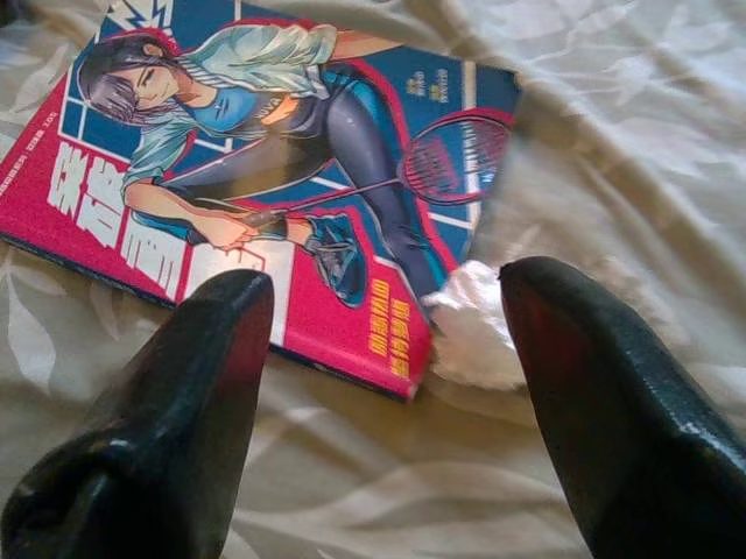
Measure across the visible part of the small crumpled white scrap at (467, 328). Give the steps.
Real size ≈ 4.1 cm
Endpoints: (453, 273), (482, 388)
Size in pixels = sqrt((482 - 453)^2 + (388 - 273)^2) = 119 px
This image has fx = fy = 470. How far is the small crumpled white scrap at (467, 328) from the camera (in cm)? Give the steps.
Distance from the camera = focal length * real size / size in pixels = 470 * 4.1 / 119 = 16.2 cm
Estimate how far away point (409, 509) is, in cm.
16.6
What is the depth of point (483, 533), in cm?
16.2
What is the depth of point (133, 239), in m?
0.189
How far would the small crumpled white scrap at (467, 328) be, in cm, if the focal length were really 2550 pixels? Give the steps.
Distance from the camera = focal length * real size / size in pixels = 2550 * 4.1 / 119 = 87.9 cm
